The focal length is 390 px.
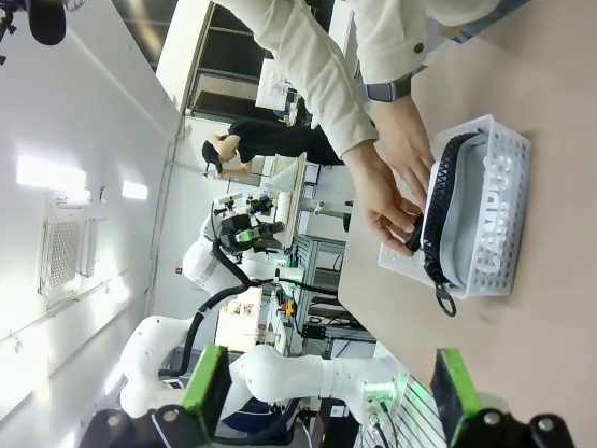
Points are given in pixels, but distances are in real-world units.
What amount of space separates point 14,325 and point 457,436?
2.730m

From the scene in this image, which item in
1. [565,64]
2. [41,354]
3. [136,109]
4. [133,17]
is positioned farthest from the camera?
[133,17]

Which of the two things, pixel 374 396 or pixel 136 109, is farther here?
pixel 136 109

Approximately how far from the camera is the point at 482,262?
40.3 cm

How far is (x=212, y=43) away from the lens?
18.365 ft

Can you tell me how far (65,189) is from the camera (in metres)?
2.484

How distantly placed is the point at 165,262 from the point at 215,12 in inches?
155.12

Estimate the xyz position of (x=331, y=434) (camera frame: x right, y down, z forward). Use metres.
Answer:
(0.201, 1.302, 2.161)

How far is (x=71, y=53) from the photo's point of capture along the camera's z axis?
207.9 centimetres

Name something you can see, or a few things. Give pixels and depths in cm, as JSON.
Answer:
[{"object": "ceiling", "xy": [16, 96], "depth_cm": 164.6}]

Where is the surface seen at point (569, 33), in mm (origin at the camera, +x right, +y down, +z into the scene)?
(320, -229, 343)

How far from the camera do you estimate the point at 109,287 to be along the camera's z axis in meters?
3.788

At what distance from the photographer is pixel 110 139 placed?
10.272 feet

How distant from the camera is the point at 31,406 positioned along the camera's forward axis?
2175mm

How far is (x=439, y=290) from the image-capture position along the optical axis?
44.6 centimetres

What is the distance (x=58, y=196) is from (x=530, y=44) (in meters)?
2.824

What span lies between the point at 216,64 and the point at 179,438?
6273mm

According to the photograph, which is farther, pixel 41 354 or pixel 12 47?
pixel 41 354
